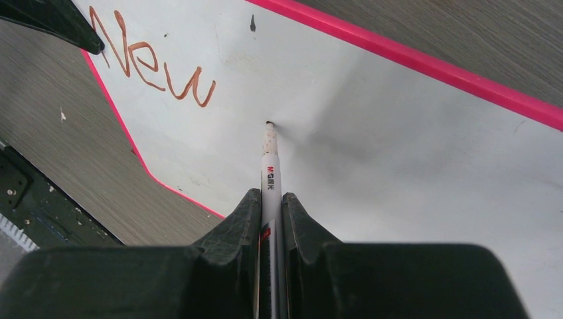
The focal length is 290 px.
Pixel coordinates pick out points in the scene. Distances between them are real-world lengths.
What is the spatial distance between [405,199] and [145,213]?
372mm

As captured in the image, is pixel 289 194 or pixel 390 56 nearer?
pixel 390 56

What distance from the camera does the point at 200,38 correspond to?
152mm

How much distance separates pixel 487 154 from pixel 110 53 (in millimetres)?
236

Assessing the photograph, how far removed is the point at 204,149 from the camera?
253mm

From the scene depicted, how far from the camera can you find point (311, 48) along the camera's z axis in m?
0.127

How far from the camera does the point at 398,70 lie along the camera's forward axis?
11.8 centimetres

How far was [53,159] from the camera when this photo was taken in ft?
1.449

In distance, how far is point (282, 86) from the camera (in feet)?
0.502

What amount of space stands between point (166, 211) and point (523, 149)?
405 mm

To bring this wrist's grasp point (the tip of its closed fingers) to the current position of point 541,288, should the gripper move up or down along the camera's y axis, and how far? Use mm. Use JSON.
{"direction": "down", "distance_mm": 62}

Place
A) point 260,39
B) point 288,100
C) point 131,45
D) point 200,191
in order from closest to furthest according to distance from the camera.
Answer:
point 260,39 → point 288,100 → point 131,45 → point 200,191

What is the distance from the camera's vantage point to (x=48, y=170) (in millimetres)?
446

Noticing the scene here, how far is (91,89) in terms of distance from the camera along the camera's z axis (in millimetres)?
413

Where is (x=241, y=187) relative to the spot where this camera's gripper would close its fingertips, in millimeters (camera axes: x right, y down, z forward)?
(-31, 6, 127)

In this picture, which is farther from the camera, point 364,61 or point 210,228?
point 210,228

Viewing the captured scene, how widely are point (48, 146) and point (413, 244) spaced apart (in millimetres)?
552

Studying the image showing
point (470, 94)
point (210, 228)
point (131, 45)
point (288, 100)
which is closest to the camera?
point (470, 94)

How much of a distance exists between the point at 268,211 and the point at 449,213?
0.116 m

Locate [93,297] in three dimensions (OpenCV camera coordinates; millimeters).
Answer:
(-20, 14, 30)

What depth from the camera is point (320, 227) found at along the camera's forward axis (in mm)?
95

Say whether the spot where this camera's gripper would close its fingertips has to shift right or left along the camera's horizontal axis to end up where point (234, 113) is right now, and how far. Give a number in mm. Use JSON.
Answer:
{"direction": "left", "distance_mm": 26}

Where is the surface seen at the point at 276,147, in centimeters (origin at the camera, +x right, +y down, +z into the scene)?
(-0.1, -0.8, 15.8)

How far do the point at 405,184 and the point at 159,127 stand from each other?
208 millimetres

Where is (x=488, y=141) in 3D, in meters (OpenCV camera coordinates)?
(0.092, -0.009, 0.124)

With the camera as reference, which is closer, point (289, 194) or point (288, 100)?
point (289, 194)

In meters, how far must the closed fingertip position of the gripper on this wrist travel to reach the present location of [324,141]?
0.050
